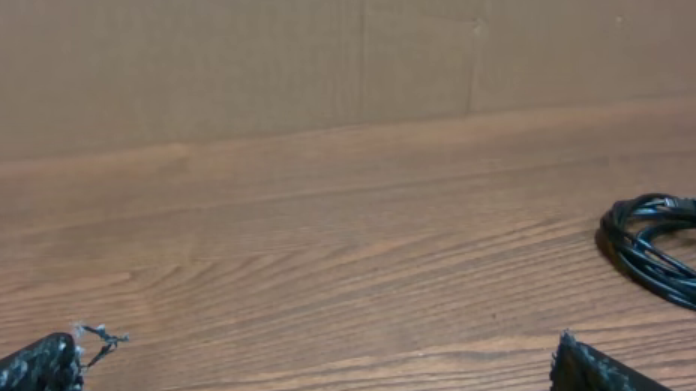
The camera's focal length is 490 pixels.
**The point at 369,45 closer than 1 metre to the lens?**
yes

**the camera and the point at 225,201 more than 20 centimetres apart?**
yes

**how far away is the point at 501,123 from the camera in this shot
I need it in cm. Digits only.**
63.2

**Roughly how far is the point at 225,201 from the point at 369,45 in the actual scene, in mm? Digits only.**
267

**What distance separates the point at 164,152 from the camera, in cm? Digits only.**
57.9

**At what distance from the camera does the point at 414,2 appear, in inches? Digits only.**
22.9

